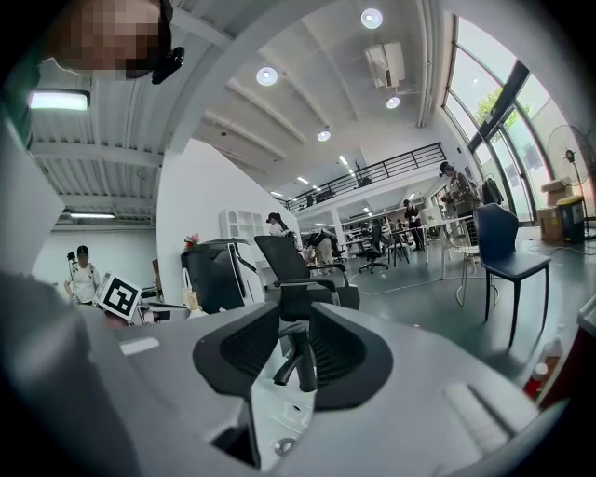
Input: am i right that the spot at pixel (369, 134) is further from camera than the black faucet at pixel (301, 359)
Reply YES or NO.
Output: YES.
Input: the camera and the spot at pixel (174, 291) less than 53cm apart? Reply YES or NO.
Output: NO.
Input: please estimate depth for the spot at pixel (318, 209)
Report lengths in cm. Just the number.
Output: 581.0
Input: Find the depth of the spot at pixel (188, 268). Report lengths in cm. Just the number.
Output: 121.5
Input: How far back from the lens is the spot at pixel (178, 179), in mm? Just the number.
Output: 1443
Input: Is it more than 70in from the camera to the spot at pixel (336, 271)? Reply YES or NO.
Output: YES.
